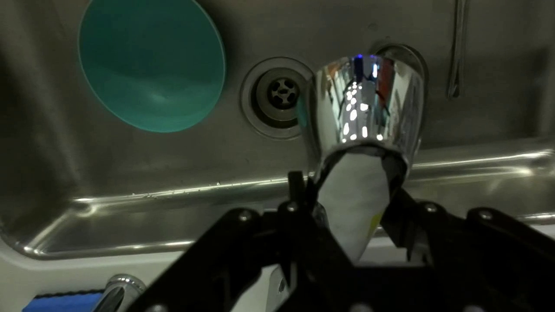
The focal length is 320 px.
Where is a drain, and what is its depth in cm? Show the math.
Pixel: (274, 83)
Endpoints: (265, 135), (282, 57)
Size in pixels = √((282 - 265)² + (135 - 57)²) = 80 px
True size ≈ 11.0 cm
Depth = focal length × true size / size in pixels = 320 × 11.0 / 80 = 44.0 cm
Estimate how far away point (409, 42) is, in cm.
40.3
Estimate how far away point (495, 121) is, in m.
0.43
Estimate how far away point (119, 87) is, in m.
0.41
